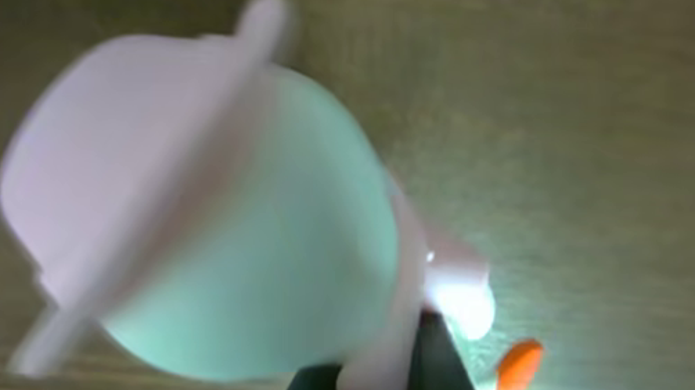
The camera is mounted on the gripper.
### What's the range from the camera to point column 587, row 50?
16.3 cm.

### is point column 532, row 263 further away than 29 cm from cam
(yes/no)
No.

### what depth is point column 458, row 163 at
16.9 cm.

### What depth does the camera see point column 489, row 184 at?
17.2 cm.

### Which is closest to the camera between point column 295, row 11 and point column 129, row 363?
Point column 295, row 11.

